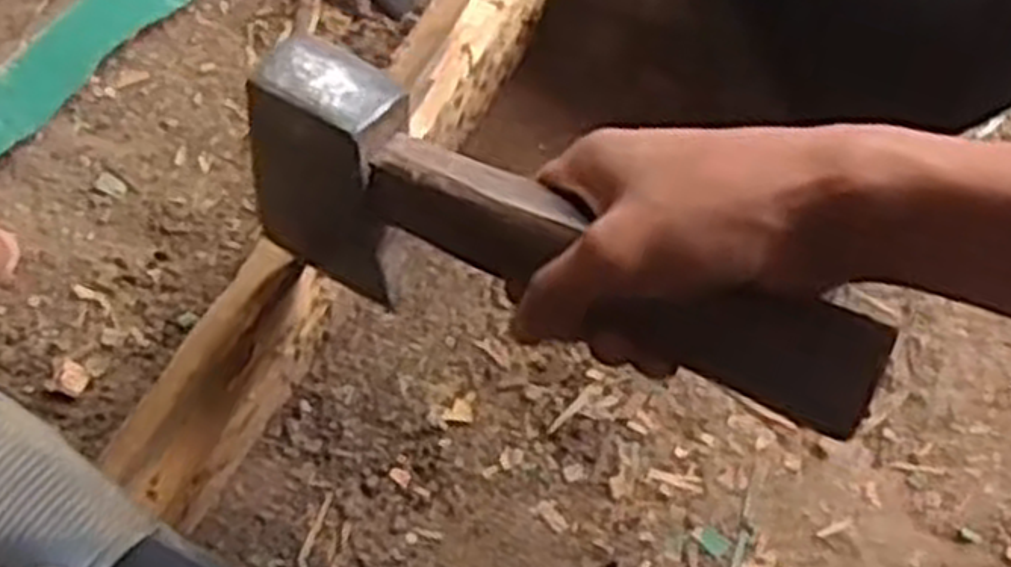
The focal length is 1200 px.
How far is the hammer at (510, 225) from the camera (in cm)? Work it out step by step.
Edge pixels: (249, 111), (864, 421)
Actual size parallel to the image plane ≈ 24.1 cm
Size in the image = sqrt((864 - 249)^2 + (421 - 111)^2) = 689 px
Depth = focal length * actual size / size in the image = 1200 * 24.1 / 689 = 42.0 cm
